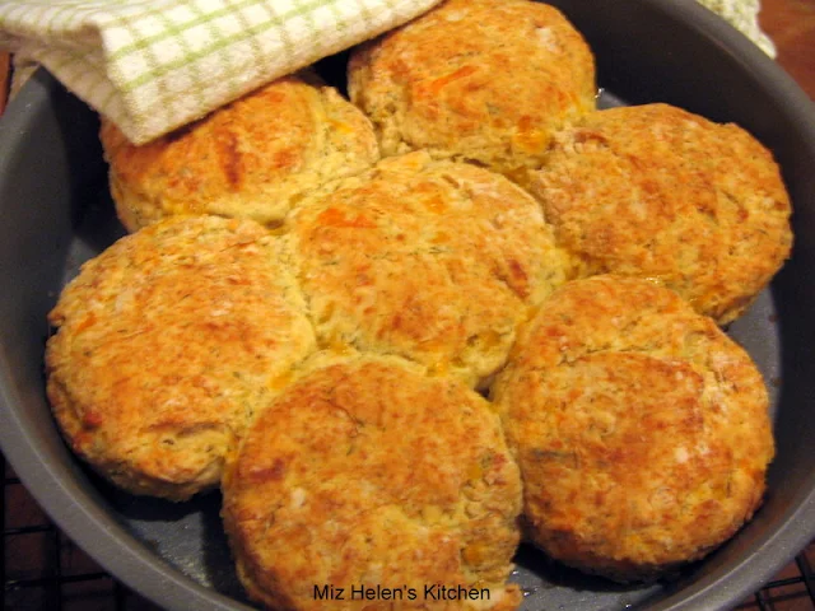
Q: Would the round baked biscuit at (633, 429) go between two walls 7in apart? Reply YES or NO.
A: YES
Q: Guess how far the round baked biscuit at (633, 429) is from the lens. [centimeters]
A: 26.2cm
